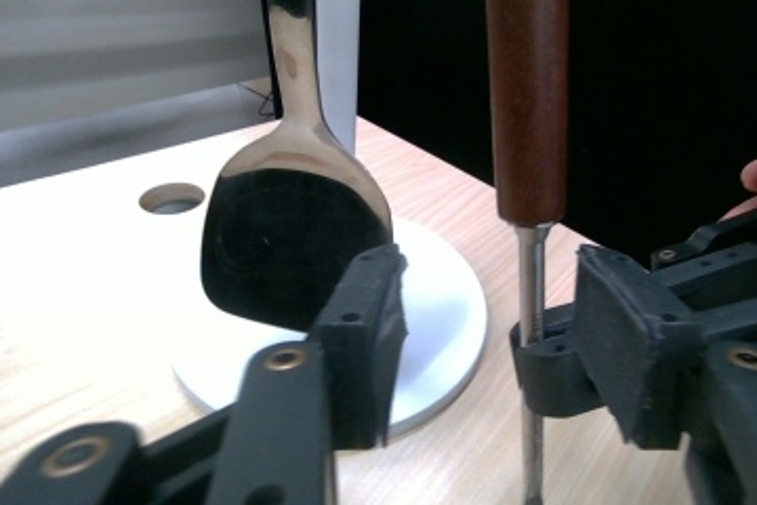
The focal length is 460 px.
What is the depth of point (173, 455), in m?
0.064
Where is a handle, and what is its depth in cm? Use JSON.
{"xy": [526, 22], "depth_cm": 11.2}
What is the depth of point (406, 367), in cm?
27.7
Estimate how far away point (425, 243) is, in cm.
37.1
